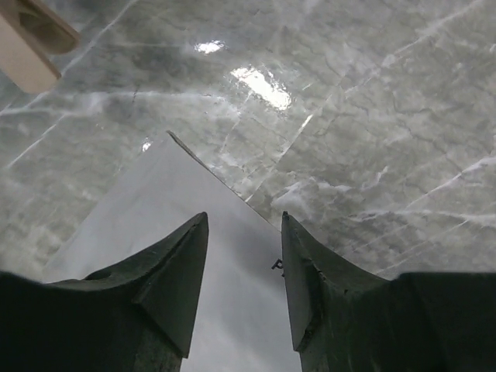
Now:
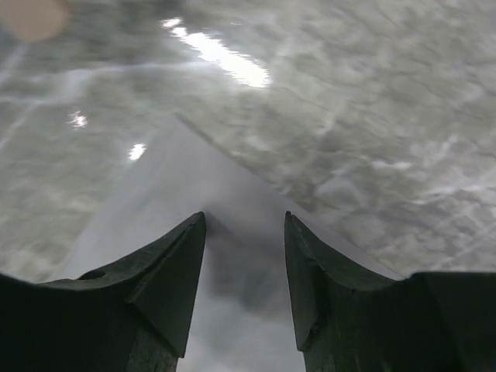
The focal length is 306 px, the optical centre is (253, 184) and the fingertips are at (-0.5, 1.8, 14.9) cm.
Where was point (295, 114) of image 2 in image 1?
[259, 139]
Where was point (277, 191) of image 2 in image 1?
[241, 200]
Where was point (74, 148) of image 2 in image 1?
[89, 150]
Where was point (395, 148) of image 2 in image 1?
[338, 173]
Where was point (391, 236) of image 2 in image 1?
[332, 246]
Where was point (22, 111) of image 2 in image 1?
[55, 119]
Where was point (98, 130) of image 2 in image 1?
[109, 138]
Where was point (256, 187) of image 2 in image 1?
[225, 195]
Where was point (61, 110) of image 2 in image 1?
[83, 121]
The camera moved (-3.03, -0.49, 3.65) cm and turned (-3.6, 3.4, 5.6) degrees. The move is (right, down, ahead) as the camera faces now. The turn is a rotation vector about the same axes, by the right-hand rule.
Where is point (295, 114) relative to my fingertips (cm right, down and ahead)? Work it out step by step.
Same point in image 1: (259, 139)
Lens distortion: small
Corrected for the turn = (259, 139) rotated by (3.6, -3.4, -5.6) degrees = (235, 120)
Shift in x = 235 - 295 = -60 px
Pixels from centre = 235 - 253 = -18 px
Depth = (focal length * move right - pixels from centre * move ahead) / shift = (306 * (-3.03) - (-18) * 3.65) / (-60) = (-927.18 - (-65.7)) / (-60) = -861.48 / (-60) = 14.4 cm
Right of the camera = (x - centre x) * depth / focal length = (295 - 253) * 14.4 / 306 = 2.0 cm
Down from the camera = (y - centre y) * depth / focal length = (114 - 184) * 14.4 / 306 = -3.3 cm
From the fingertips = (right, down, depth) - fingertips = (2.0, -3.3, 14.4) - (-0.5, 1.8, 14.9) = (2.5, -5.1, -0.5) cm
Would the fingertips close on that exact spot? no
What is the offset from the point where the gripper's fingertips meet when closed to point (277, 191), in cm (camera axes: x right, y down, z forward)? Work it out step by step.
Same point in image 1: (241, 200)
Lens distortion: small
Corrected for the turn = (241, 200) rotated by (3.6, -3.4, -5.6) degrees = (223, 183)
Shift in x = 223 - 277 = -54 px
Pixels from centre = 223 - 253 = -30 px
Depth = (focal length * move right - pixels from centre * move ahead) / shift = (306 * (-3.03) - (-30) * 3.65) / (-54) = (-927.18 - (-109.5)) / (-54) = -817.68 / (-54) = 15.1 cm
Right of the camera = (x - centre x) * depth / focal length = (277 - 253) * 15.1 / 306 = 1.2 cm
Down from the camera = (y - centre y) * depth / focal length = (191 - 184) * 15.1 / 306 = 0.3 cm
From the fingertips = (right, down, depth) - fingertips = (1.2, 0.3, 15.1) - (-0.5, 1.8, 14.9) = (1.7, -1.5, 0.2) cm
Would the fingertips close on that exact spot? maybe
